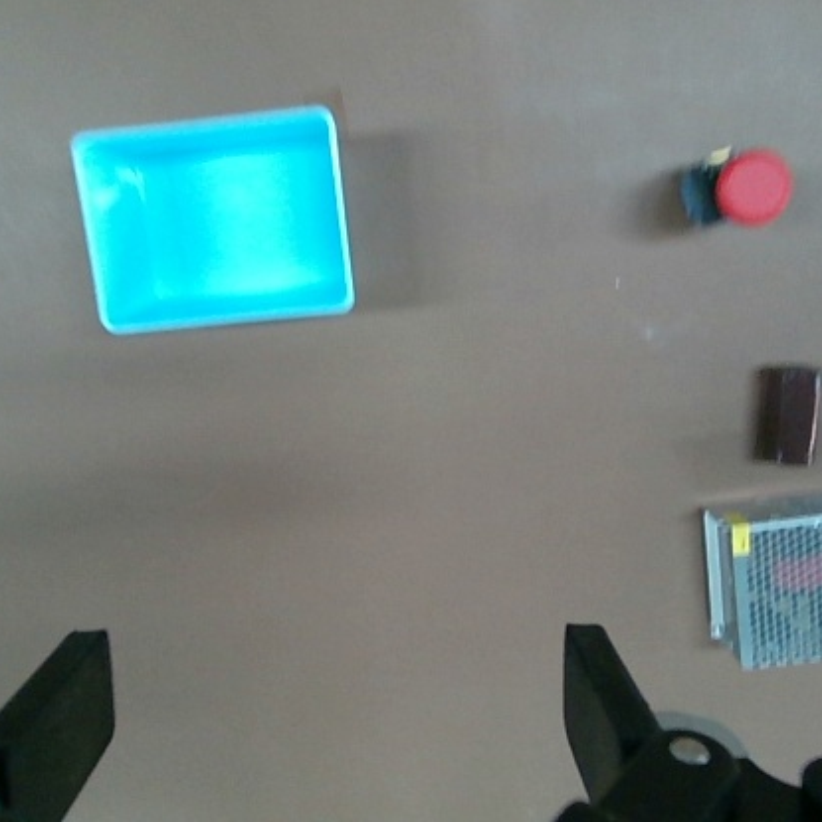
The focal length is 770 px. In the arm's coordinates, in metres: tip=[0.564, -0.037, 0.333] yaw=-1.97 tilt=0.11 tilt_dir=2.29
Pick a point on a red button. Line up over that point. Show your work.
Red button: at (755, 183)
Going straight down, the gripper lands at: (399, 353)
Gap right in the picture ≈ 0.191 m
Gap up in the picture ≈ 0.102 m
Picture right, in the arm's axes = (cos(yaw), sin(yaw)) = (cos(-1.97), sin(-1.97)) = (-0.389, -0.921)
Picture up, in the arm's axes = (-sin(yaw), cos(yaw)) = (0.921, -0.389)
Move = gap right × picture right + gap up × picture up = 0.191 × (-0.389, -0.921) + 0.102 × (0.921, -0.389) = (0.020, -0.216) m
Target = tip + move = (0.564, -0.037) + (0.020, -0.216) = (0.584, -0.253) m
Distance to move = √(0.020² + (-0.216)²) = 0.217 m
Lined up already (within 0.02 m)? 0.217 ≥ 0.02, so no
